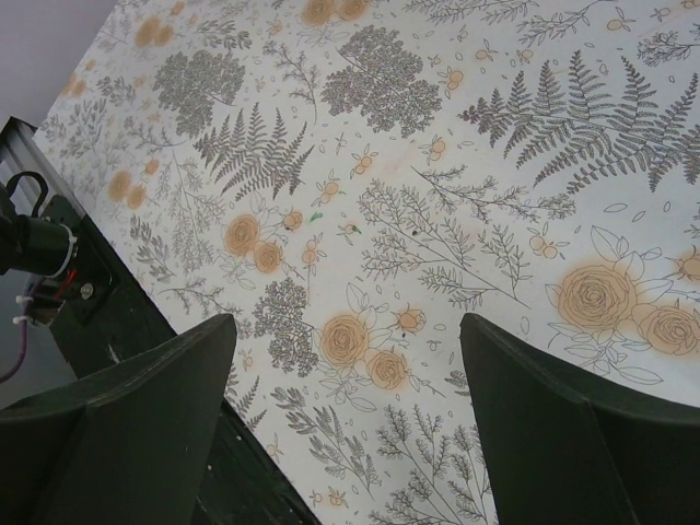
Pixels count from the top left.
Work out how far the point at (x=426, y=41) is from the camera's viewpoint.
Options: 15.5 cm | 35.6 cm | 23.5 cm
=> 35.6 cm
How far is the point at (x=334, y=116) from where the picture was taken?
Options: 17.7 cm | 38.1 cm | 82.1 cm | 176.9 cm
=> 38.1 cm
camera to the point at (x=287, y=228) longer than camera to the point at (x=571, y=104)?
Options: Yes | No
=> Yes
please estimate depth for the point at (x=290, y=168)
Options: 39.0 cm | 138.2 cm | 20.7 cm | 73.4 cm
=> 39.0 cm
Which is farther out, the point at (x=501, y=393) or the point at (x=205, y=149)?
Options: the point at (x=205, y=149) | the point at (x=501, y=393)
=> the point at (x=205, y=149)
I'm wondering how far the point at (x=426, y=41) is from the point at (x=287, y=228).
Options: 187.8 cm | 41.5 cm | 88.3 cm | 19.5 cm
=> 19.5 cm
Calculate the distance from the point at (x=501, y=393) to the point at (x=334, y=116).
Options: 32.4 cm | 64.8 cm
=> 32.4 cm
